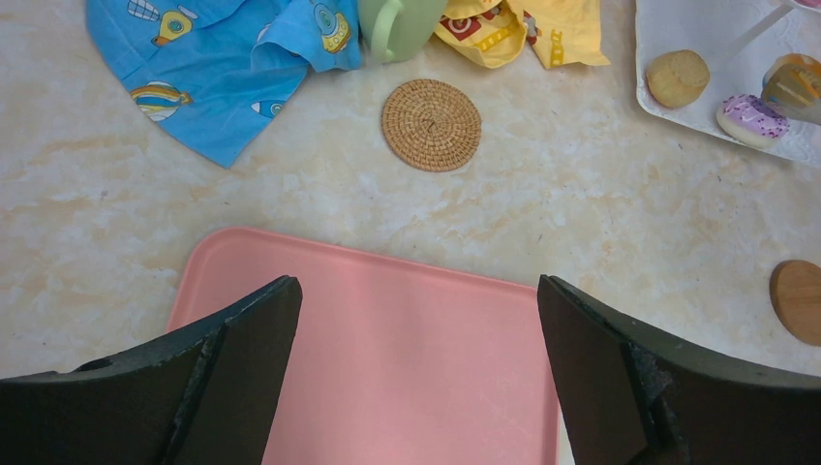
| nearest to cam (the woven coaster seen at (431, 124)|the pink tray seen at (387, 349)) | The pink tray |
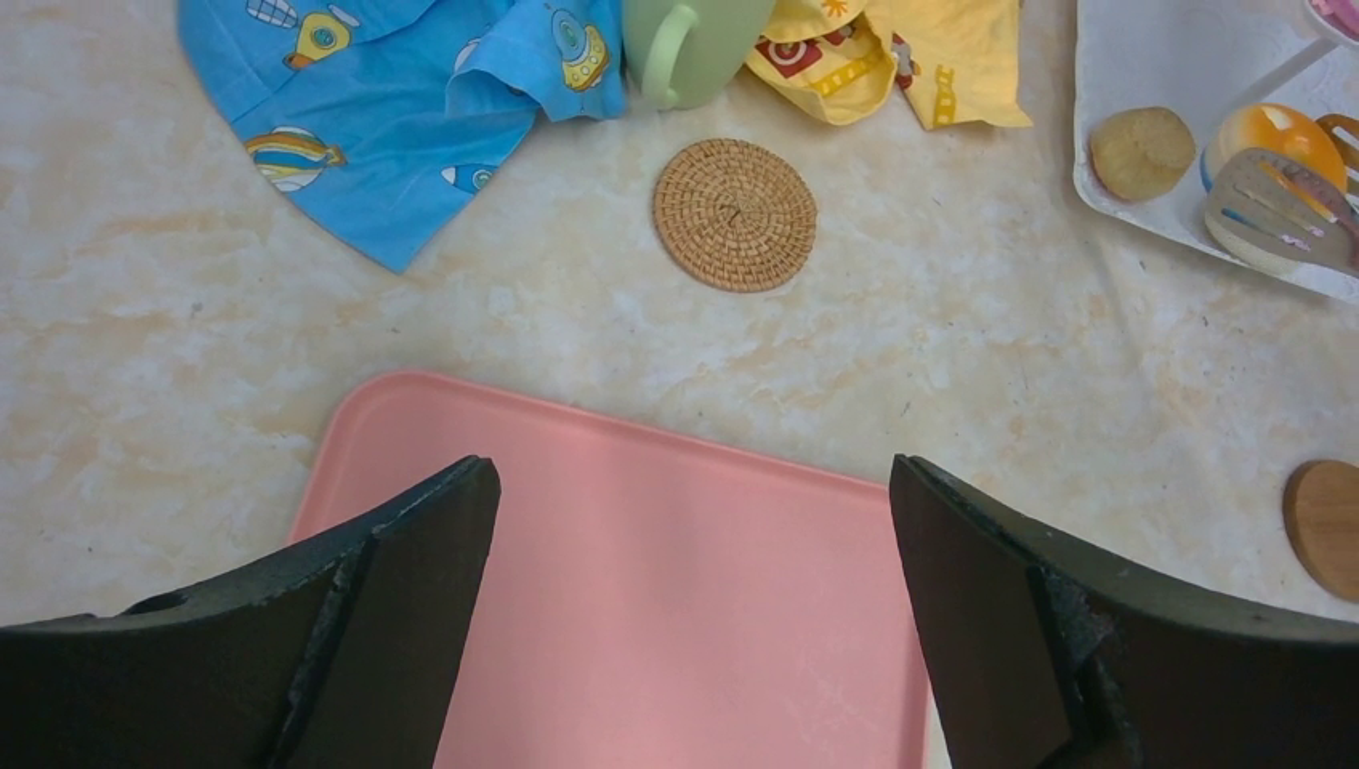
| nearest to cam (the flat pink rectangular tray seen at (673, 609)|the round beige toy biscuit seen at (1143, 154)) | The flat pink rectangular tray |
